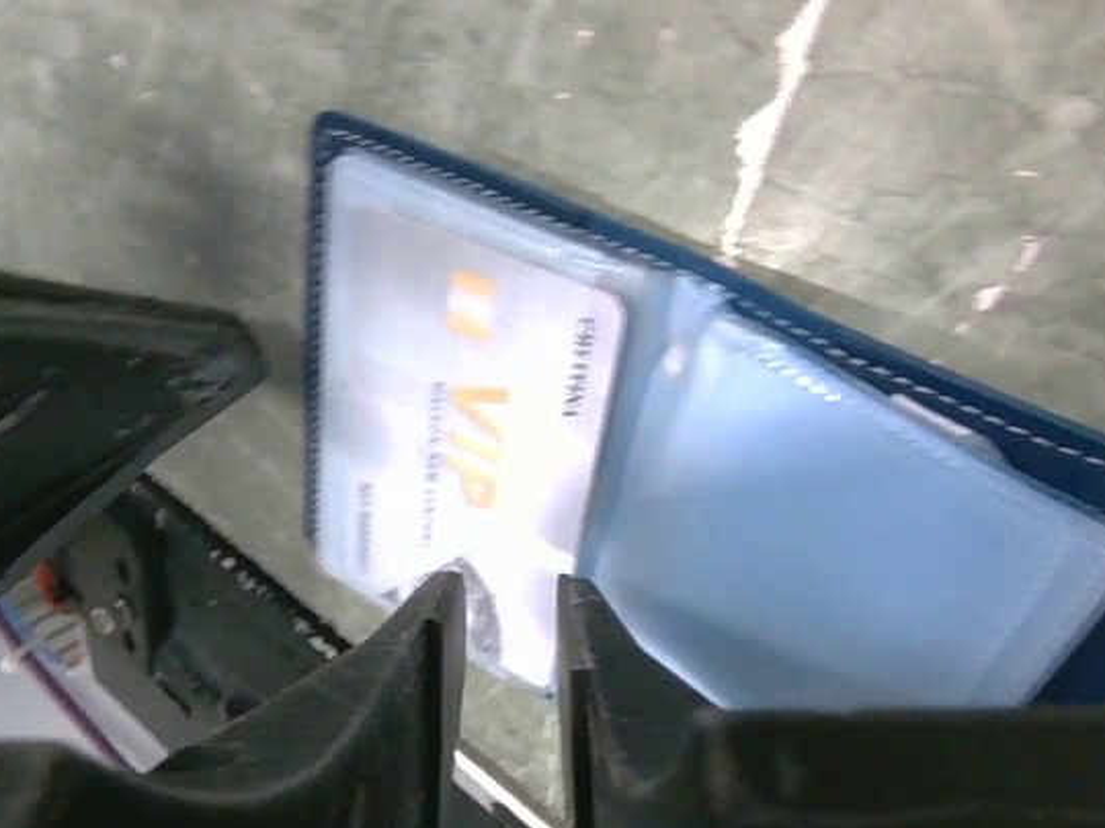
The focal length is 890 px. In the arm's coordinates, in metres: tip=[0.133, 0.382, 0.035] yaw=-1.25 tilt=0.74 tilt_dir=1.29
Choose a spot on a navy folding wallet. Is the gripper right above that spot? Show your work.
Navy folding wallet: at (851, 521)
Spot straight below the gripper: (564, 561)
Error right in the image ≈ 0.049 m
Error up in the image ≈ 0.026 m
Image right, in the arm's axes = (cos(yaw), sin(yaw)) = (cos(-1.25), sin(-1.25)) = (0.315, -0.949)
Image up, in the arm's axes = (-sin(yaw), cos(yaw)) = (0.949, 0.315)
Move = error right · image right + error up · image up = 0.049 · (0.315, -0.949) + 0.026 · (0.949, 0.315) = (0.040, -0.038) m
New position = tip + move = (0.133, 0.382) + (0.040, -0.038) = (0.173, 0.344) m
Length of the move = √(0.040² + (-0.038)²) = 0.055 m
Lined up (within 0.02 m)? 0.055 ≥ 0.02, so no
